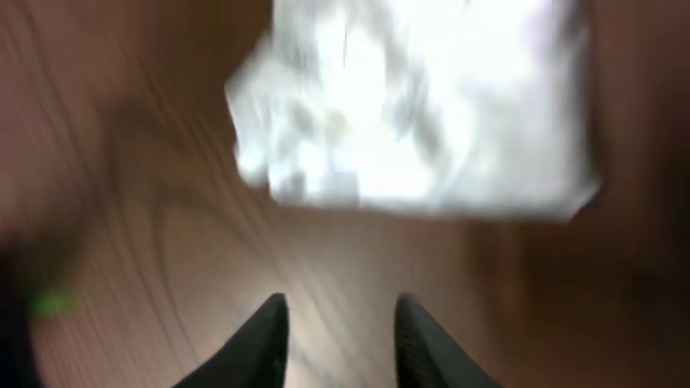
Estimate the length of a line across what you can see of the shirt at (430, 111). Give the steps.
True size ≈ 21.4 cm
Edges: (230, 111), (587, 111)
Size in pixels = 587 - 230 = 357 px
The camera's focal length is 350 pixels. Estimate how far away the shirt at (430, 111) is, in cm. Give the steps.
Distance from the camera = focal length · true size / size in pixels = 350 · 21.4 / 357 = 21.0 cm
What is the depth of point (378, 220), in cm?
20.1
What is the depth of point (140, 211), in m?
0.252
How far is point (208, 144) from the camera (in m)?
0.244
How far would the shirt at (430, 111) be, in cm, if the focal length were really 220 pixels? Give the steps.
Distance from the camera = focal length · true size / size in pixels = 220 · 21.4 / 357 = 13.2 cm
